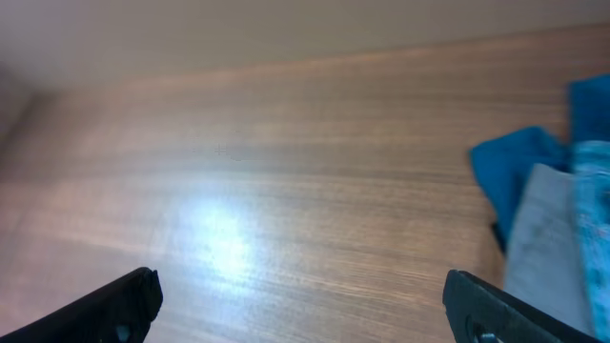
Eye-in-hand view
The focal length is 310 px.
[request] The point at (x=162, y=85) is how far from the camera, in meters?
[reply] ~0.67 m.
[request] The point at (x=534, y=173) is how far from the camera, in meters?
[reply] ~0.31 m.
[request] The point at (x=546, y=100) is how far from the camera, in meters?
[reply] ~0.38 m.
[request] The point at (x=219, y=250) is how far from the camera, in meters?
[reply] ~0.44 m.
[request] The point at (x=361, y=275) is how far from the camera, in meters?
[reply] ~0.36 m.
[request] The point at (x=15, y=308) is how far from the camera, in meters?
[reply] ~0.52 m.
